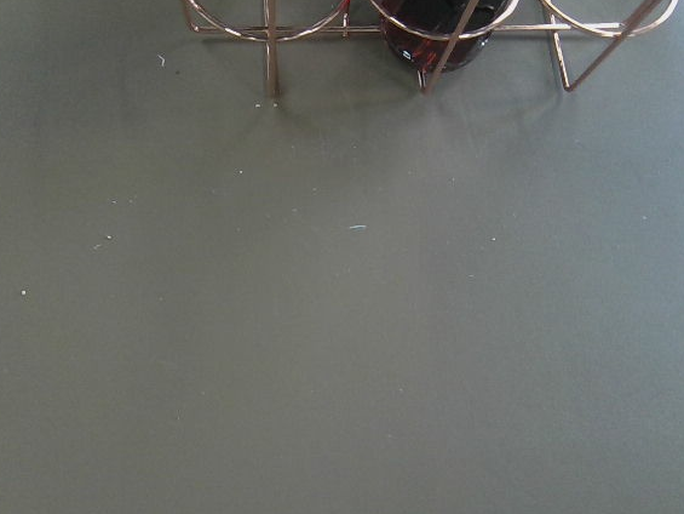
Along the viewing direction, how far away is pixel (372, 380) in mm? 294
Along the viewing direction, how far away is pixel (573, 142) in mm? 339
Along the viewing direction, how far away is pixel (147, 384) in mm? 280
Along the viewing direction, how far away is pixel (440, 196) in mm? 321
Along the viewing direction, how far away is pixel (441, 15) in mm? 280
